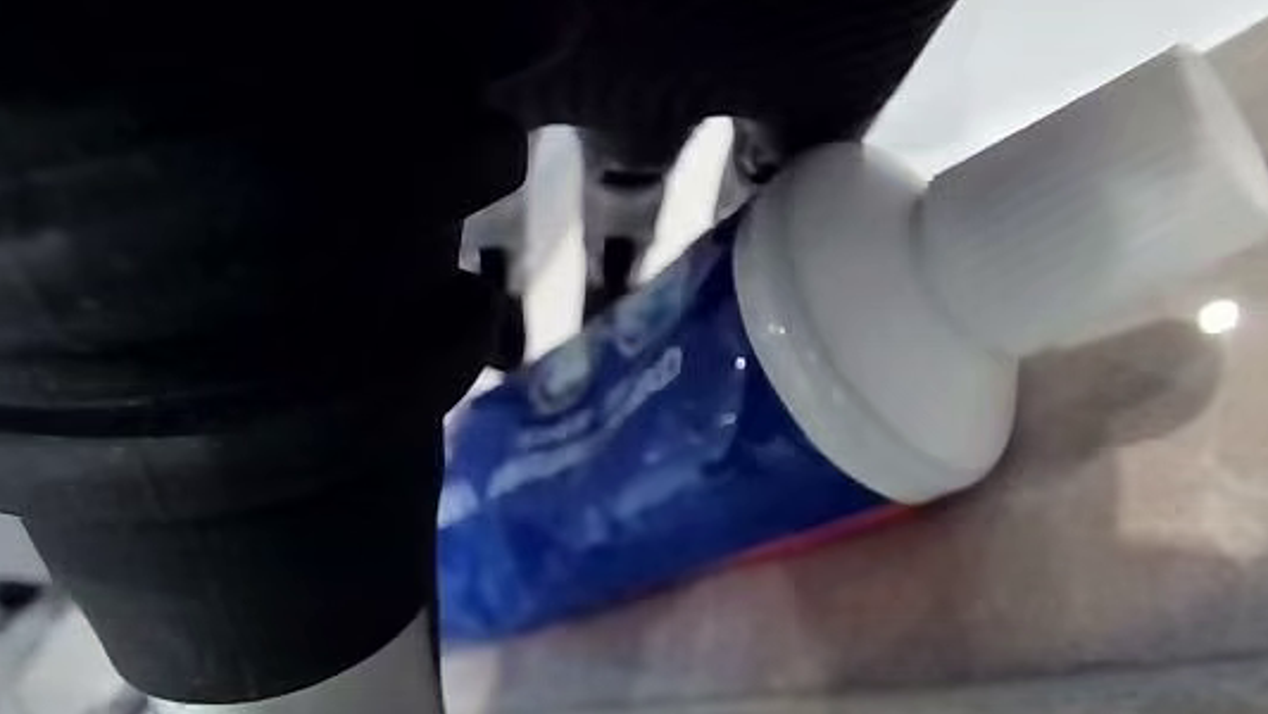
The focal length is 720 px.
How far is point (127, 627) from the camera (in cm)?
6.7
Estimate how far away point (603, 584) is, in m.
0.14
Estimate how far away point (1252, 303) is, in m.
0.10
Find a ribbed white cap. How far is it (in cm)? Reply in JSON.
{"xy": [1140, 184], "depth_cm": 7.6}
